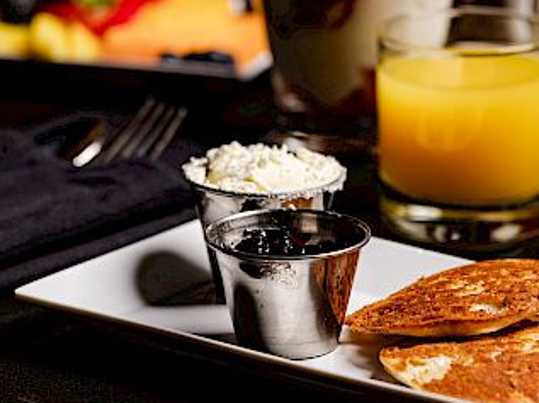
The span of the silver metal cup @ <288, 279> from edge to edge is 5.2 cm.
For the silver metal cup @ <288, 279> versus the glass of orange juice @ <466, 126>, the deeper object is the glass of orange juice.
